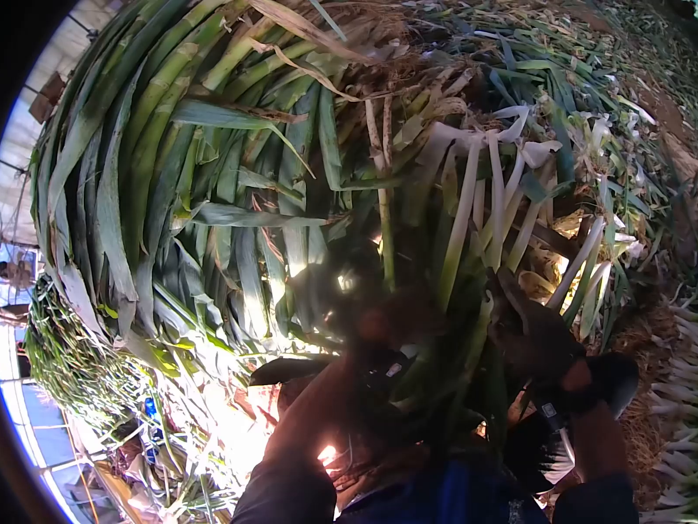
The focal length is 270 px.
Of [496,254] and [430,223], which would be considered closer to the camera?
[496,254]

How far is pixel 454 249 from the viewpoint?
40.9cm

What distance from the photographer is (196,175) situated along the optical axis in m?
0.331

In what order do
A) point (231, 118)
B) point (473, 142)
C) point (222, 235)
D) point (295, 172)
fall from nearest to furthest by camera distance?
point (231, 118) < point (222, 235) < point (295, 172) < point (473, 142)

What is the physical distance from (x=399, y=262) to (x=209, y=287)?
1.193ft

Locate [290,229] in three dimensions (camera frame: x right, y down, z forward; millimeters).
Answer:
(-98, -53, 438)

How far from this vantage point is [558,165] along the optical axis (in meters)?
0.425

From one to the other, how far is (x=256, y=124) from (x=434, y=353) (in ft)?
1.393

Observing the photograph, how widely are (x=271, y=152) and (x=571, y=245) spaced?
2.044 feet

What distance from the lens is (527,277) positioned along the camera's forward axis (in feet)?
2.036

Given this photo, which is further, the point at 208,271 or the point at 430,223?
the point at 430,223

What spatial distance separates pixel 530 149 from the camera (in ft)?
1.339

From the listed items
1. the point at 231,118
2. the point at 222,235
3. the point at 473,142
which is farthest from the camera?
the point at 473,142

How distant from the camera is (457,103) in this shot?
0.491m

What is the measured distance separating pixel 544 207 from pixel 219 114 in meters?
0.661

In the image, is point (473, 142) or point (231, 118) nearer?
point (231, 118)

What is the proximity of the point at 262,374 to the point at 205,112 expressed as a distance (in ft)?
1.275

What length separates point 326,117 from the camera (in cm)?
42.7

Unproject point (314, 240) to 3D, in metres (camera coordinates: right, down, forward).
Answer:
(-0.061, -0.039, 0.473)

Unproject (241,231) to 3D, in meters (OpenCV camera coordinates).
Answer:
(-0.185, -0.051, 0.430)

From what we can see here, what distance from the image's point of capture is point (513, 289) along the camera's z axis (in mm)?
301

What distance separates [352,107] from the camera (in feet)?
1.700

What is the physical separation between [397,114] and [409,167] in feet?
0.420
